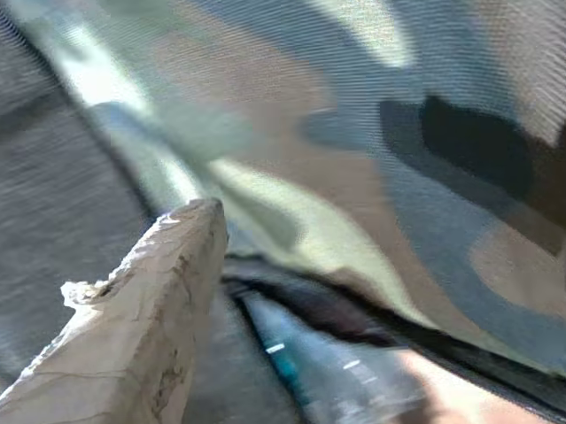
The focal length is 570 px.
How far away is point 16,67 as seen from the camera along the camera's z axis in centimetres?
52.8

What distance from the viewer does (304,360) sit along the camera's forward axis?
25.31 inches

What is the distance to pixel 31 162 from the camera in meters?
0.57

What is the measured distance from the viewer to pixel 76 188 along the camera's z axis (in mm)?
589

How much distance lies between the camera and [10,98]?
1.736ft

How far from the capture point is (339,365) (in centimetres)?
64.4

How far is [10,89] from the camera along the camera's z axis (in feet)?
1.73

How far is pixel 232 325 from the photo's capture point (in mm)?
685
